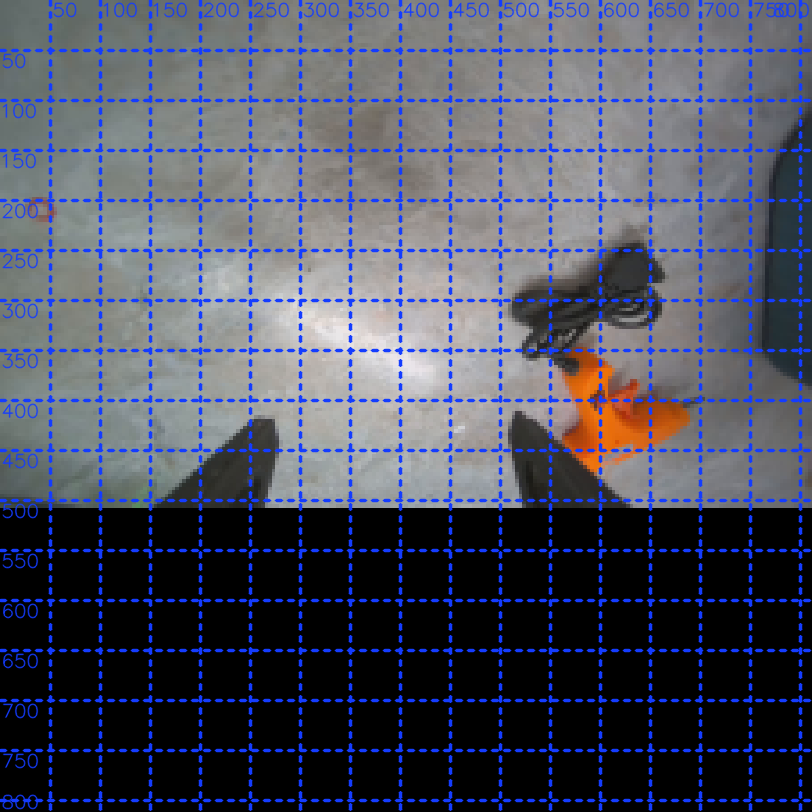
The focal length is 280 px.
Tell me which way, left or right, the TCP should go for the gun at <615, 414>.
Right, no doubt.
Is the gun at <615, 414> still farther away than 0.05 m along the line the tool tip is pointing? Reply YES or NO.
YES
